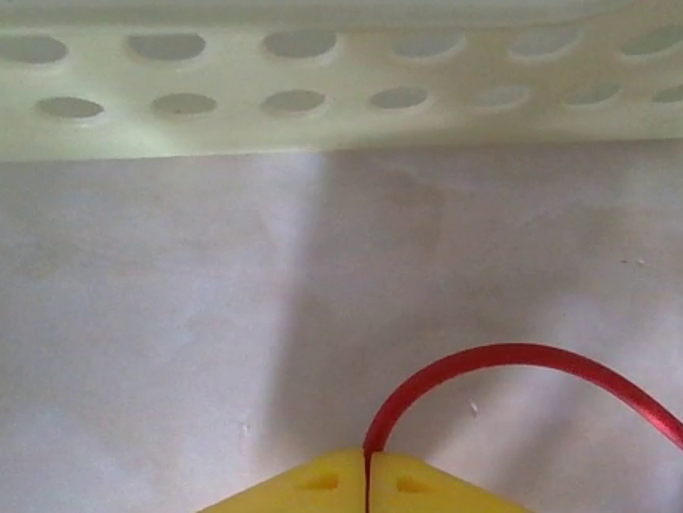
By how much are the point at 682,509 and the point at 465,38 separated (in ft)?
0.281

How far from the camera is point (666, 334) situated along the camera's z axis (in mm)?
108

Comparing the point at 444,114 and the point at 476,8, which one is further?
the point at 444,114

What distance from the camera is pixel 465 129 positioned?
0.329ft

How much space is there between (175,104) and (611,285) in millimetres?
79

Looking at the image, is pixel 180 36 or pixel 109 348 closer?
pixel 180 36

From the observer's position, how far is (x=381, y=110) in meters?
0.090

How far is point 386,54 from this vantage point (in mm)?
72

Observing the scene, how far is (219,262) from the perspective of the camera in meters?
0.102

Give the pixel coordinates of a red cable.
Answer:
(581, 365)

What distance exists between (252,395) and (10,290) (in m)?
0.041

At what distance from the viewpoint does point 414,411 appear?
100mm

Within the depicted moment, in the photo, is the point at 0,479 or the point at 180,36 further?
the point at 0,479

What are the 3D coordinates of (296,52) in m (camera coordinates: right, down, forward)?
(-0.005, -0.023, 0.071)

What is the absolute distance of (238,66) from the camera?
0.073 meters

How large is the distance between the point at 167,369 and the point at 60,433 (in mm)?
18

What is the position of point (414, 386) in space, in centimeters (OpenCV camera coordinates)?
(1.2, 2.1, 10.0)

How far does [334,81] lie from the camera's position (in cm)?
7.9
